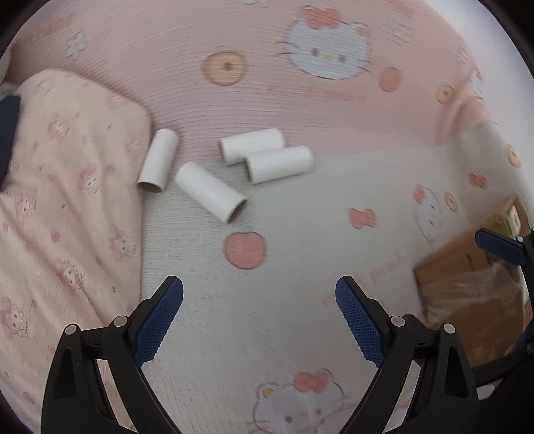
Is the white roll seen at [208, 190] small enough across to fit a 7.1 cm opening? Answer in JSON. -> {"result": true}
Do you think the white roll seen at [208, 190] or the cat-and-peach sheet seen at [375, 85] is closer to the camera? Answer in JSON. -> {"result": "white roll"}
